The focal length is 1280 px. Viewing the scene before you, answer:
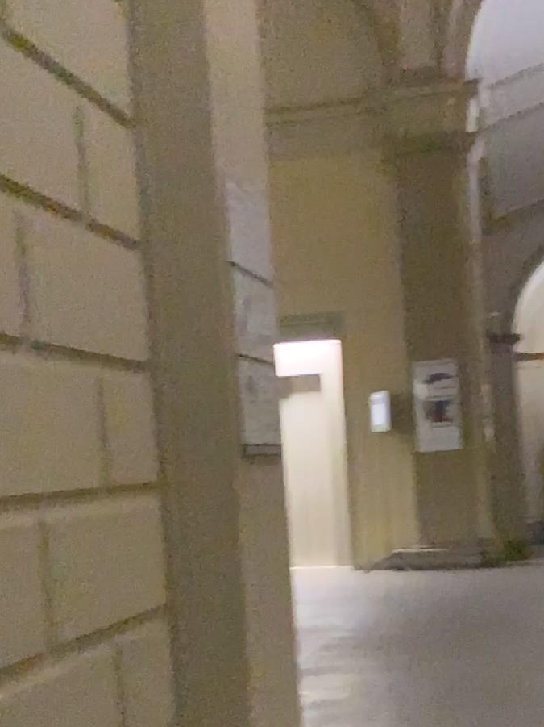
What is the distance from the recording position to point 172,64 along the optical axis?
3.20 metres

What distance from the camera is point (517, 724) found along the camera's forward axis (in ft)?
15.7

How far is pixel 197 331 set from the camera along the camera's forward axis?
10.5ft

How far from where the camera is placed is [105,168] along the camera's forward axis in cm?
287

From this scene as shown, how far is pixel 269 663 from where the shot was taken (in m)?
3.22

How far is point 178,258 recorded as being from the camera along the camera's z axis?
10.4 feet

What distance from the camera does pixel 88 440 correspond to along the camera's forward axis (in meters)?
2.64

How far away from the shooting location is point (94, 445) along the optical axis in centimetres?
268

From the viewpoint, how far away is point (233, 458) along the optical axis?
3.23 m
